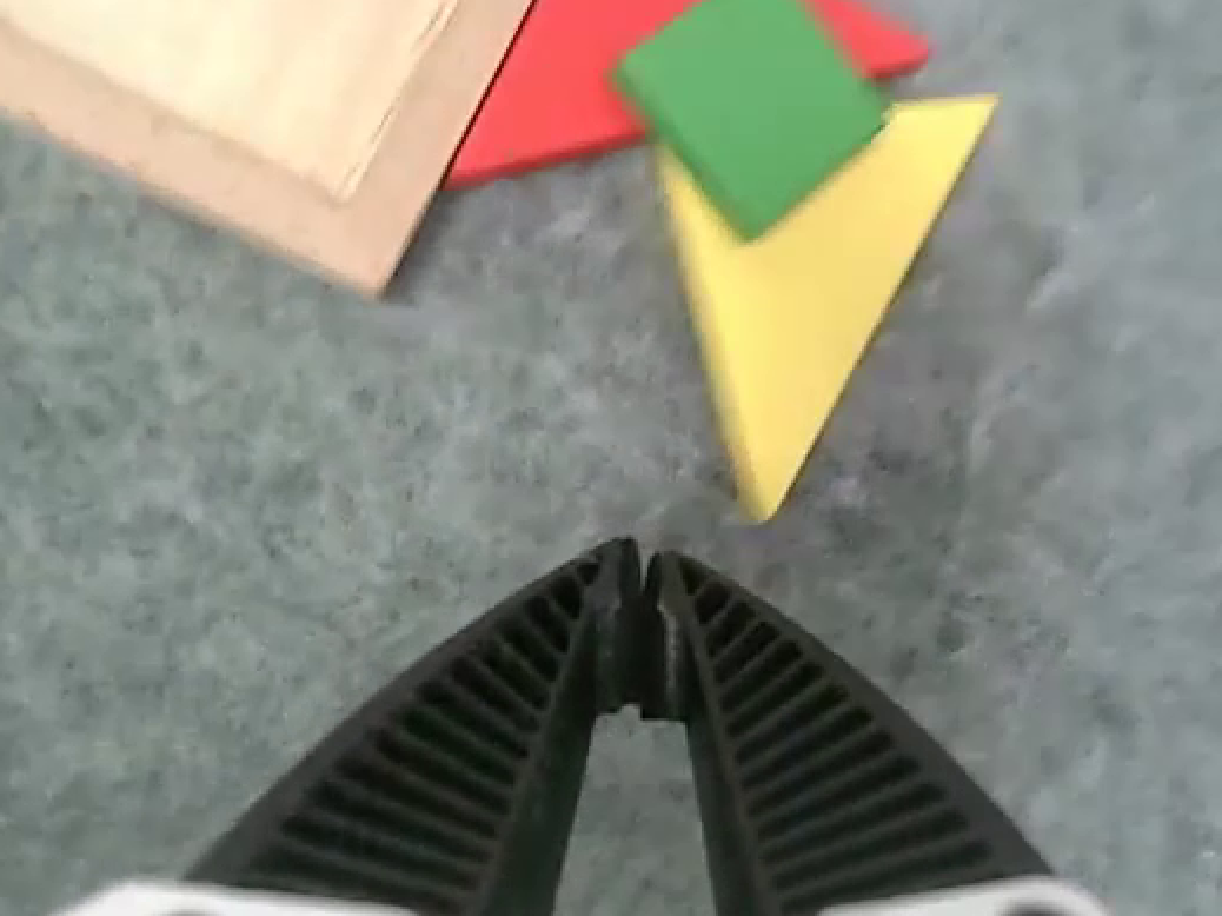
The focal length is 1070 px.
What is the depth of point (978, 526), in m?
0.206
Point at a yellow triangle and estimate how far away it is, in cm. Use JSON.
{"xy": [787, 302], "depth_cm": 18.3}
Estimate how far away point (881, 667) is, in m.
0.195
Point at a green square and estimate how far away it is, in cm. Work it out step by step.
Pixel: (740, 83)
Opposite edges: (685, 13), (822, 180)
Apparent span = sqrt((822 - 685)**2 + (180 - 13)**2) = 216 px
Real span ~ 3.6 cm
Depth = focal length * real span / apparent span = 1070 * 3.6 / 216 = 17.8 cm
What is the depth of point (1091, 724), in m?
0.211
